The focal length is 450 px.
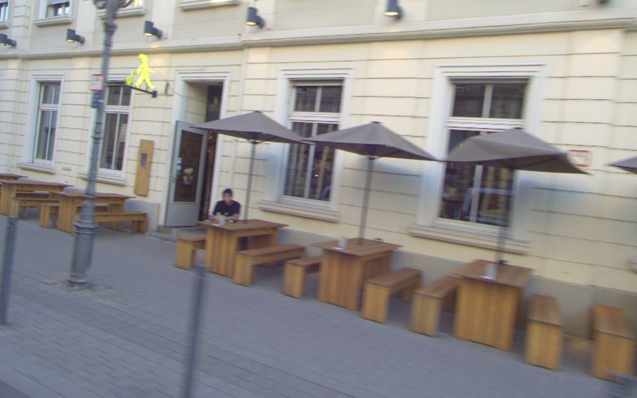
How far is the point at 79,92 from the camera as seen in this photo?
1177 cm

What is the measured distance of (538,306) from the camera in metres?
5.47

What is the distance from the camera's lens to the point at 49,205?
34.9ft

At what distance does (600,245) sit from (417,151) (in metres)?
2.67

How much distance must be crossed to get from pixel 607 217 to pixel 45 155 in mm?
13347

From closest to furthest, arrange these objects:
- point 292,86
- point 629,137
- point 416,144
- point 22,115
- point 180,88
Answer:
point 629,137 < point 416,144 < point 292,86 < point 180,88 < point 22,115

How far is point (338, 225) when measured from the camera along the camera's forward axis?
7.76 m

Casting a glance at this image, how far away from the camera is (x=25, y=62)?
13171 millimetres

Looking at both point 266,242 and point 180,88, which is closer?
point 266,242

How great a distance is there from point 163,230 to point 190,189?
1054mm

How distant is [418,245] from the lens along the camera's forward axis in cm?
702

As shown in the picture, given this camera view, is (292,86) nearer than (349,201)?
No

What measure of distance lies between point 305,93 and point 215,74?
2.02 metres

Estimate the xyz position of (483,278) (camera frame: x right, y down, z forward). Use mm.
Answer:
(1828, 844, 4993)

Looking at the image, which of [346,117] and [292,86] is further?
[292,86]

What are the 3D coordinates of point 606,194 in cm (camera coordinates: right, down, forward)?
(380, -5, 588)

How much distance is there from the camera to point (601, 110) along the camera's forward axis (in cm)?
582

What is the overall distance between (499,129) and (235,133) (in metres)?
4.09

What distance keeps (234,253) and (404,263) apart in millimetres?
2628

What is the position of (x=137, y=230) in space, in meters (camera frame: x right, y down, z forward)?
(-4.02, 0.69, 10.20)

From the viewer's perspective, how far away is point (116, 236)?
31.4 ft

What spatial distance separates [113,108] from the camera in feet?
37.4

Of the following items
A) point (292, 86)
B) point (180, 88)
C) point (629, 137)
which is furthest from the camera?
point (180, 88)
